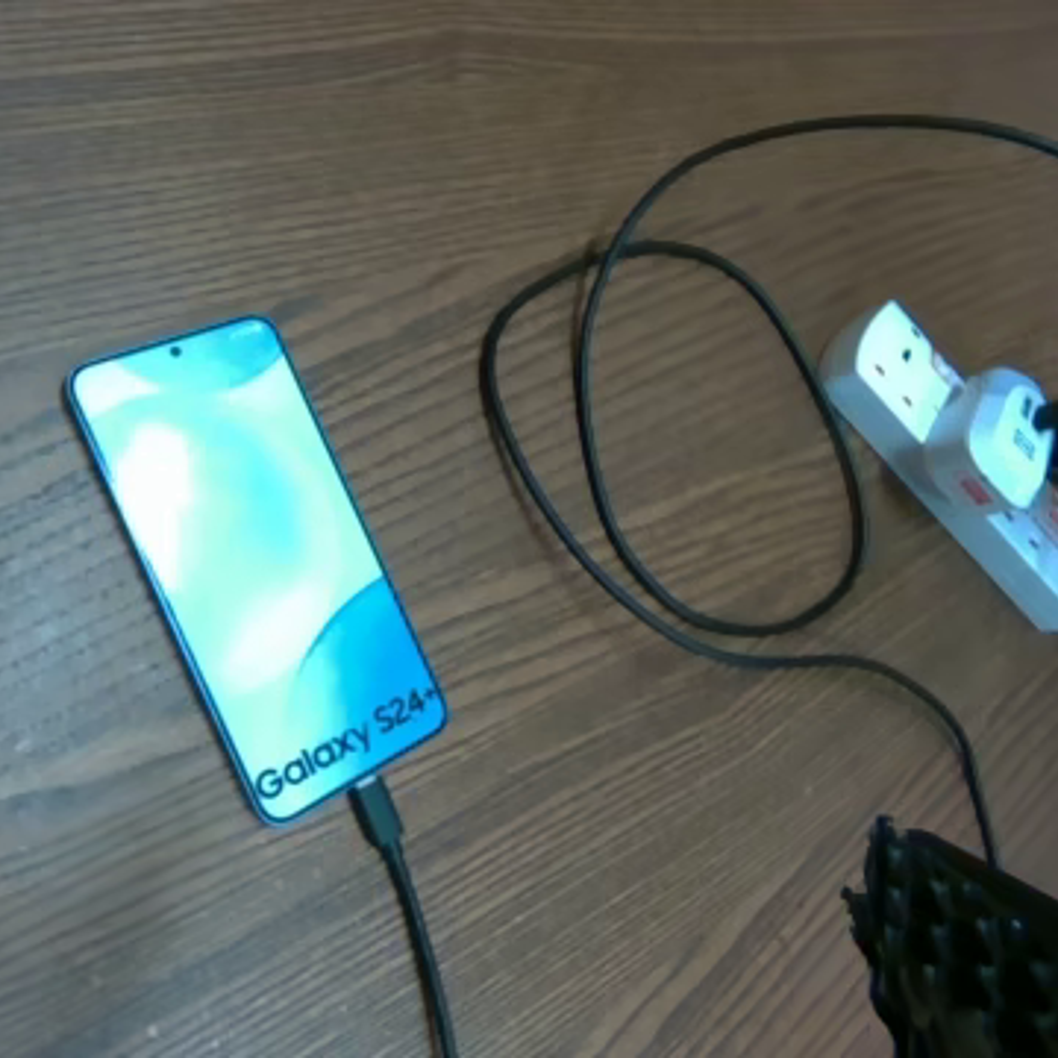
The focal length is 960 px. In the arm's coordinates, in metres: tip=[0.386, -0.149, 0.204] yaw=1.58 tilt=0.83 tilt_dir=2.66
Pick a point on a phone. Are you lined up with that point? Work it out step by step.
Phone: at (224, 483)
Going straight down, the gripper lands at: (77, 807)
Error right in the image ~ 0.035 m
Error up in the image ~ 0.102 m
Image right, in the arm's axes = (cos(yaw), sin(yaw)) = (cos(1.58), sin(1.58)) = (-0.009, 1.000)
Image up, in the arm's axes = (-sin(yaw), cos(yaw)) = (-1.000, -0.009)
Move = error right * image right + error up * image up = 0.035 * (-0.009, 1.000) + 0.102 * (-1.000, -0.009) = (-0.102, 0.034) m
New position = tip + move = (0.386, -0.149) + (-0.102, 0.034) = (0.284, -0.115) m
Distance to move = sqrt((-0.102)**2 + 0.034**2) = 0.108 m
Lined up (within 0.02 m)? 0.108 >= 0.02, so no
